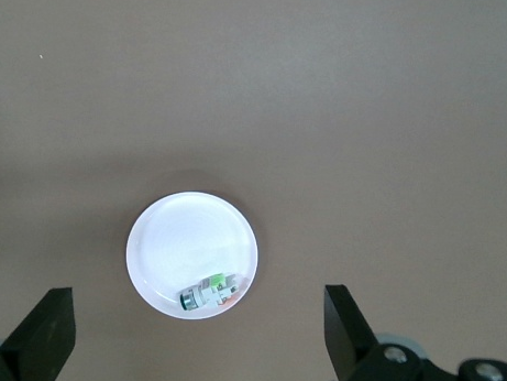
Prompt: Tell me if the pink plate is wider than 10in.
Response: no

